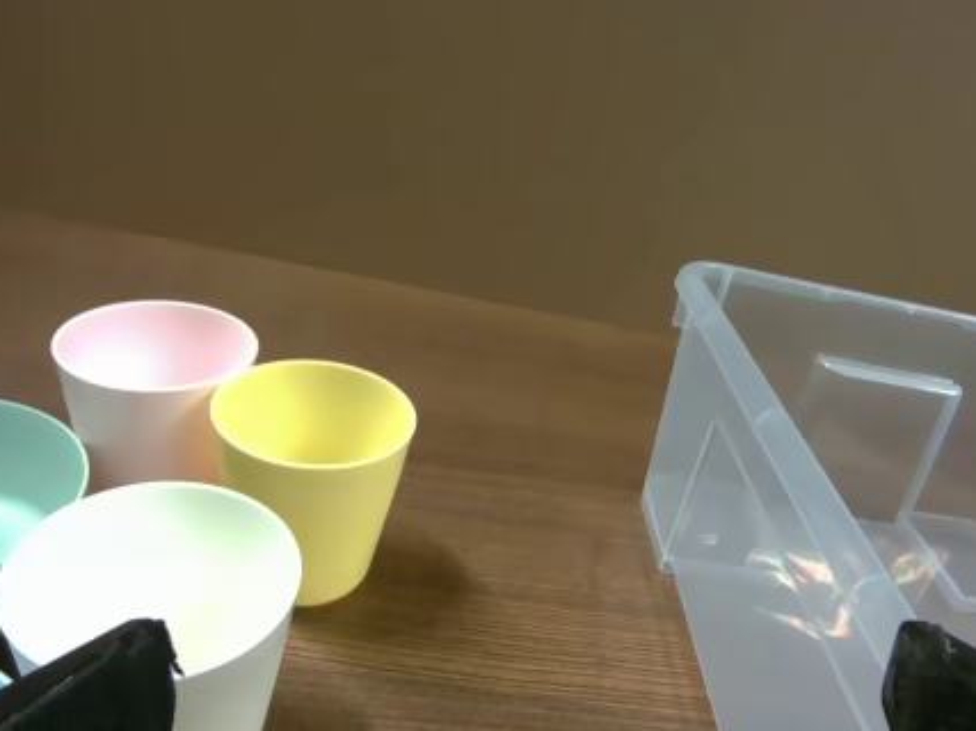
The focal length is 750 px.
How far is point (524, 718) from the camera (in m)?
0.286
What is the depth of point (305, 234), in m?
0.588
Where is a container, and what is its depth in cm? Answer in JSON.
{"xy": [936, 464], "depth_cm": 46.0}
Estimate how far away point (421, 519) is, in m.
0.370
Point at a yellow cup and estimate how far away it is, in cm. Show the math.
Position in the image: (312, 416)
Endpoints: (270, 364), (376, 540)
Span in pixels = sqrt((376 - 270)**2 + (540 - 364)**2) = 205 px
Real span ~ 8.6 cm
Distance from the camera = focal length * real span / span in pixels = 750 * 8.6 / 205 = 31.5 cm
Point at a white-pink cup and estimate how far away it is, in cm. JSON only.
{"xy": [149, 355], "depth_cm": 31.9}
